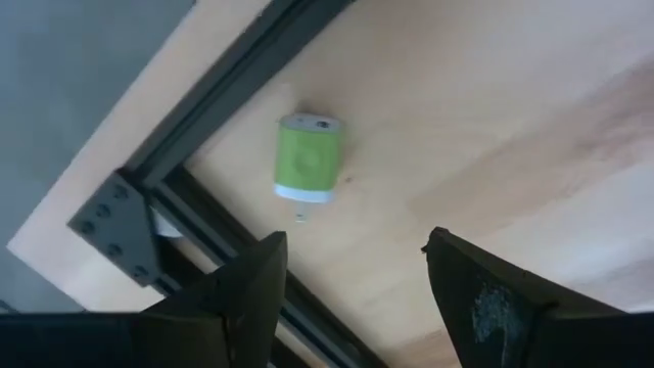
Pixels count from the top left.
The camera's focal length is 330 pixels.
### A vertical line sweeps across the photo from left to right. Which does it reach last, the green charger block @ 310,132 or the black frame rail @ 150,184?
The green charger block

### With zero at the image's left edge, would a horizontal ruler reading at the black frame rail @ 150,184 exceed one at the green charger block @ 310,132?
No

